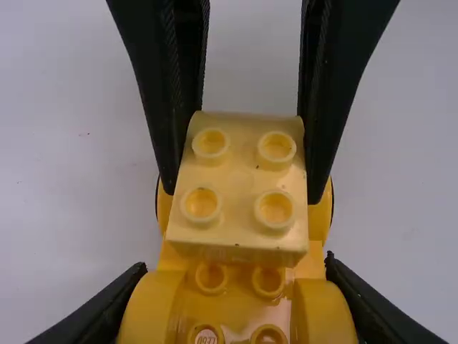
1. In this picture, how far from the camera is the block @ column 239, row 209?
7.0 cm
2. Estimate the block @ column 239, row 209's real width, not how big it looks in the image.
3.4 cm
